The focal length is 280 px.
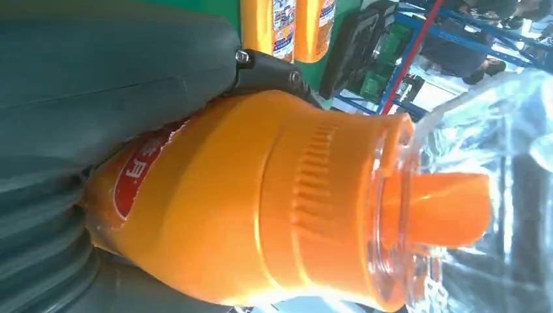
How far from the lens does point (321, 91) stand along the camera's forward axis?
2.916 feet
